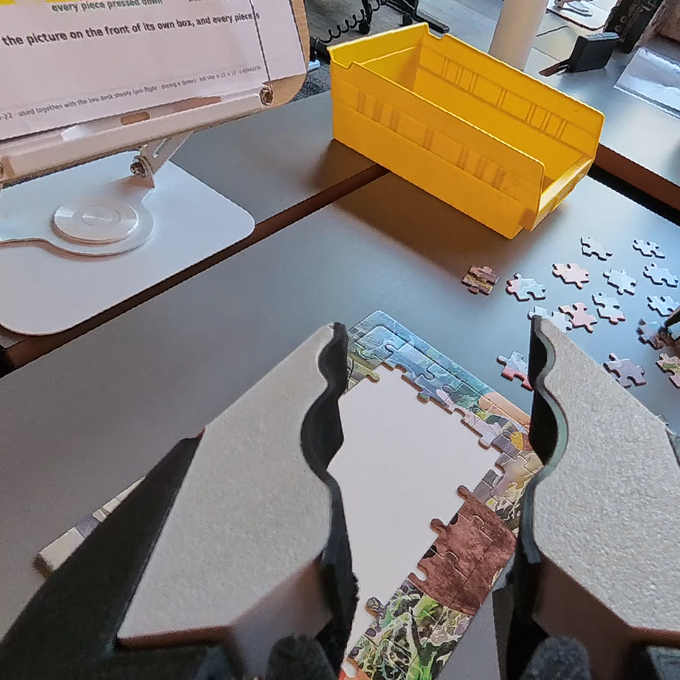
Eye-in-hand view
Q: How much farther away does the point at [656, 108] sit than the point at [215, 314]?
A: About 45.9 centimeters
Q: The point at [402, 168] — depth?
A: About 62.8 centimeters
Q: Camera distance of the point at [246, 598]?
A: About 6.8 centimeters
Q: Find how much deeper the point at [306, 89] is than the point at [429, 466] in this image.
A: About 203.9 centimeters
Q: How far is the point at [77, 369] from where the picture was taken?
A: About 40.3 centimeters
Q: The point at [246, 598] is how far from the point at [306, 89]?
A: About 260.3 centimeters
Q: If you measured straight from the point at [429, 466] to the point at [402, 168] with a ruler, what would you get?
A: About 39.3 centimeters
